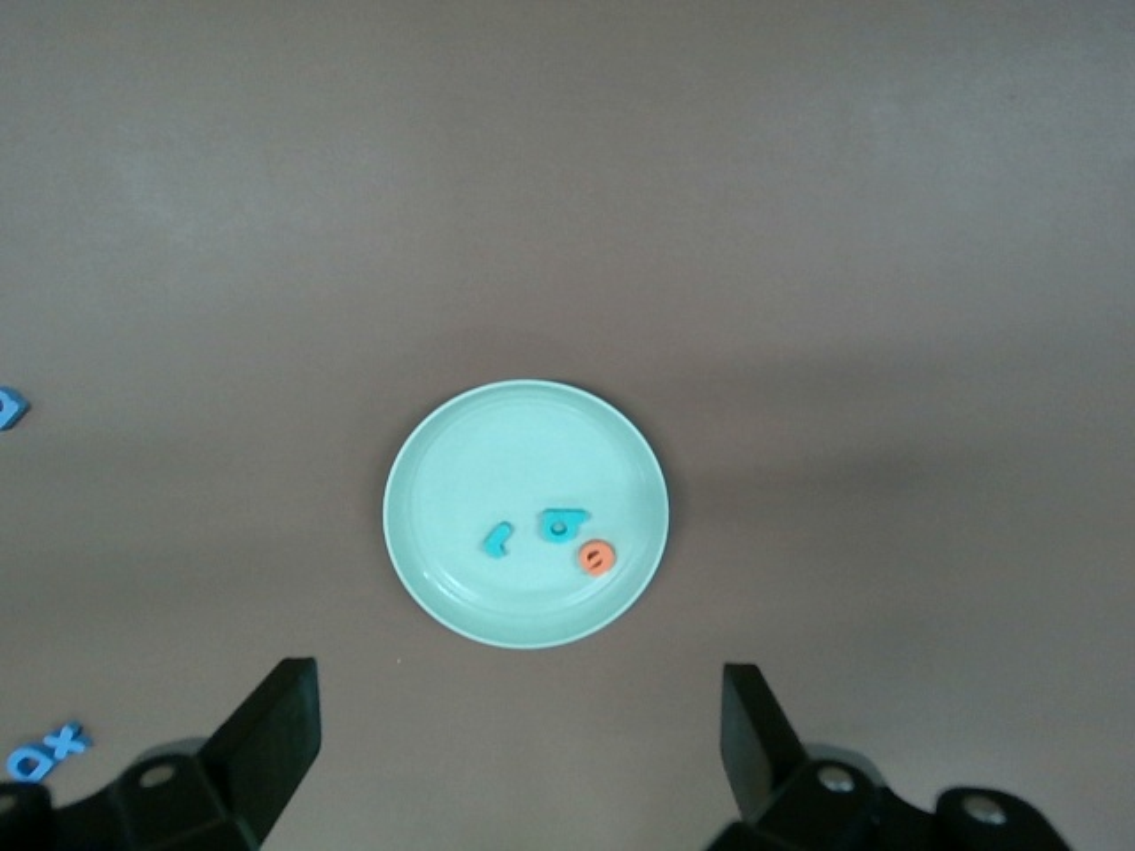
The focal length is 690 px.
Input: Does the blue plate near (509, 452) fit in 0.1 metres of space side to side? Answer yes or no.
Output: No.
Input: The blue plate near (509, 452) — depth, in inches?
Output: Approx. 19.3 inches.
